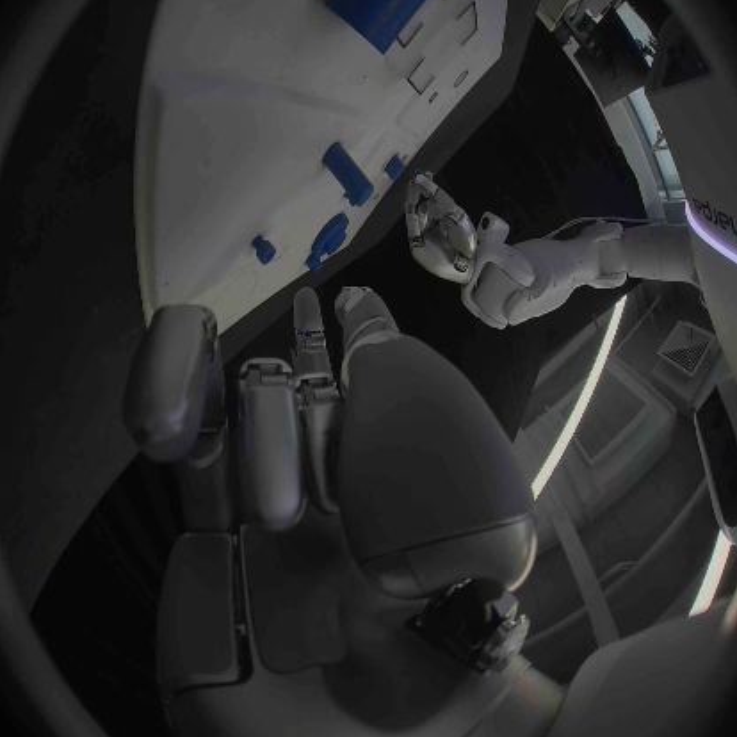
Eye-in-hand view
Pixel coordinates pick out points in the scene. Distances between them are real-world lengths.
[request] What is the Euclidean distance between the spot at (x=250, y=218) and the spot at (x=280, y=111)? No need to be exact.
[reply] The direct distance between the spot at (x=250, y=218) and the spot at (x=280, y=111) works out to 63 mm.
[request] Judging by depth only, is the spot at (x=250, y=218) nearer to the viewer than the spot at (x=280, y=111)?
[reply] no
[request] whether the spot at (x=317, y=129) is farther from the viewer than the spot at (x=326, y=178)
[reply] no
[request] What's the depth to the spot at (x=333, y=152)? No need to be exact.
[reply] By my estimate, the spot at (x=333, y=152) is 141 mm from the camera.
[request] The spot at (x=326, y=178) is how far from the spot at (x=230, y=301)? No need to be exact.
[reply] A straight line from the spot at (x=230, y=301) to the spot at (x=326, y=178) would be 140 mm long.
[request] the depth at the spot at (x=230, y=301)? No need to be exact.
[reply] Measured from the camera, the spot at (x=230, y=301) is 223 mm away.
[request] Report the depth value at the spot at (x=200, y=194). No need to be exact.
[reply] Relative to the camera, the spot at (x=200, y=194) sits at a depth of 82 mm.
